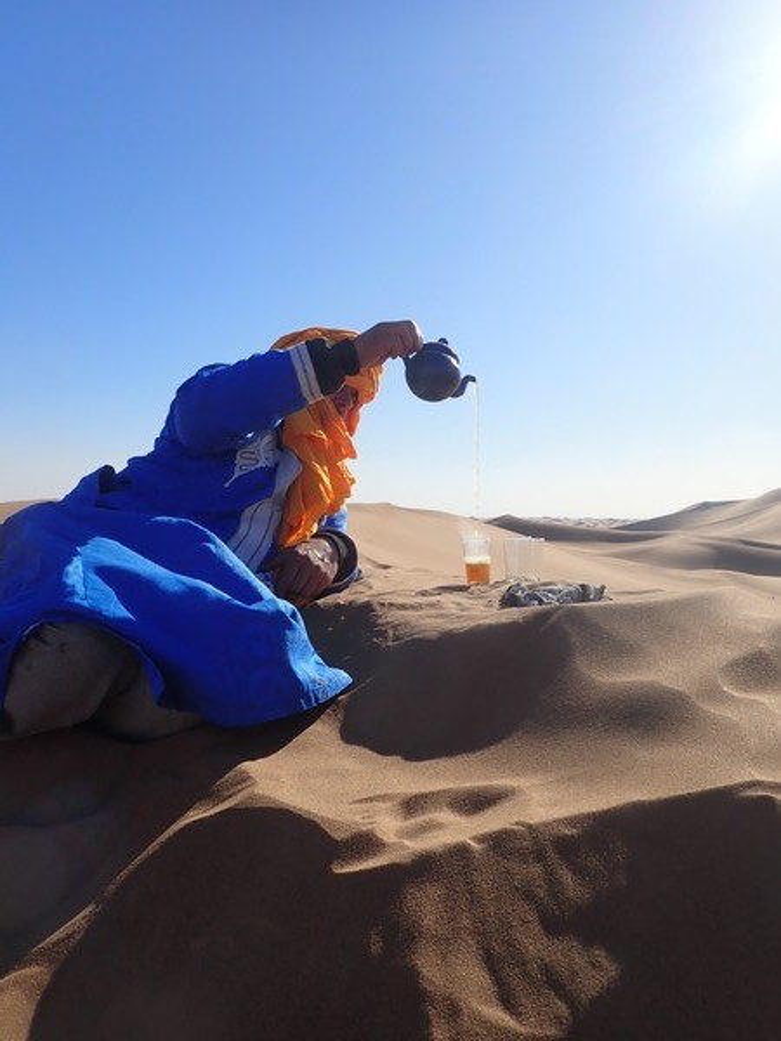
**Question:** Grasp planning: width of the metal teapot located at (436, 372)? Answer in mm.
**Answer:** 156 millimeters.

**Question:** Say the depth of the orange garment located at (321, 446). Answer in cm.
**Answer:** 296.4 centimeters.

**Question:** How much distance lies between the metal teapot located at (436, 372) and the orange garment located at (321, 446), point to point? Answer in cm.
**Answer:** 36.0 centimeters.

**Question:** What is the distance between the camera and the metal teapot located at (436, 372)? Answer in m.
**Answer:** 2.803 meters.

